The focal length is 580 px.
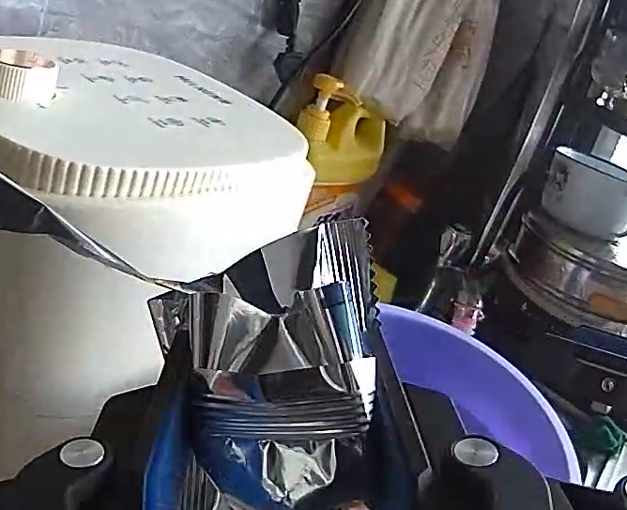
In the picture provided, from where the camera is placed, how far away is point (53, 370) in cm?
22.2

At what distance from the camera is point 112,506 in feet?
0.24

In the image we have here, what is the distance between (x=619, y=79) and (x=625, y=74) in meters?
0.01

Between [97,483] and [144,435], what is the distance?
13 millimetres

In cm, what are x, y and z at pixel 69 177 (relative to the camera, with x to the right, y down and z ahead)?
(-8.5, -2.6, 18.8)

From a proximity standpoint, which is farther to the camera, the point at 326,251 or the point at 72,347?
the point at 72,347

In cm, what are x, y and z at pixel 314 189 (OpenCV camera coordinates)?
(0.2, -6.7, 58.8)

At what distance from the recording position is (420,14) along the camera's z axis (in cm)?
57.5

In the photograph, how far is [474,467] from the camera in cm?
7.7

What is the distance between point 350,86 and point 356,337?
0.52 m

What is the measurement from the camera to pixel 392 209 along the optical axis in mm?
779

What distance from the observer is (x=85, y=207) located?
191 millimetres

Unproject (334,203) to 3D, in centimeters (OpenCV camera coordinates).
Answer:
(2.3, -5.6, 62.5)

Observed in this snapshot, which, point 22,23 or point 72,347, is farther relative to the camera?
point 22,23

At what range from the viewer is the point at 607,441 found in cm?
57.4

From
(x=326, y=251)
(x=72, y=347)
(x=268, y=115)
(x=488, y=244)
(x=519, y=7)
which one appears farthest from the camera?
(x=488, y=244)

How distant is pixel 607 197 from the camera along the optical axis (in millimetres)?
665

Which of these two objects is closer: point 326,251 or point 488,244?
point 326,251

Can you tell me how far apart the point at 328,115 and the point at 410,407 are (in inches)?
19.69

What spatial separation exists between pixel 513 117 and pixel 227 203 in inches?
23.47

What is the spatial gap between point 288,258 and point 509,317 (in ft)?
2.15

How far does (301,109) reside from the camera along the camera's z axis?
60.0 cm

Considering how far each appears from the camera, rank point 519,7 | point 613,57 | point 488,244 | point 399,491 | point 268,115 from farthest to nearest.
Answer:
point 488,244 > point 519,7 > point 613,57 > point 268,115 > point 399,491
